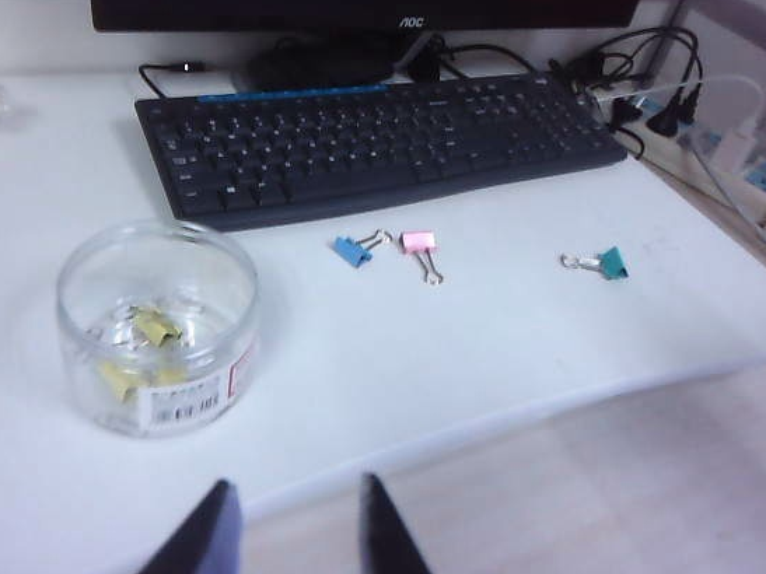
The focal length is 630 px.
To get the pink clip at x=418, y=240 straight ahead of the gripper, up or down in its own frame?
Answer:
down
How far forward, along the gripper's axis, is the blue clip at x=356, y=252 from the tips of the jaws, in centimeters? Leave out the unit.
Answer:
33.6
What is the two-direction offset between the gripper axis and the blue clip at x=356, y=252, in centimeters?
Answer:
0.1 right, 15.2 down
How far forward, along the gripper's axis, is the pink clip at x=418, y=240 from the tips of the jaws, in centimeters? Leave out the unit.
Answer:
35.6
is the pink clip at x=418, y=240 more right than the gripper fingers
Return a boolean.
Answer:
true
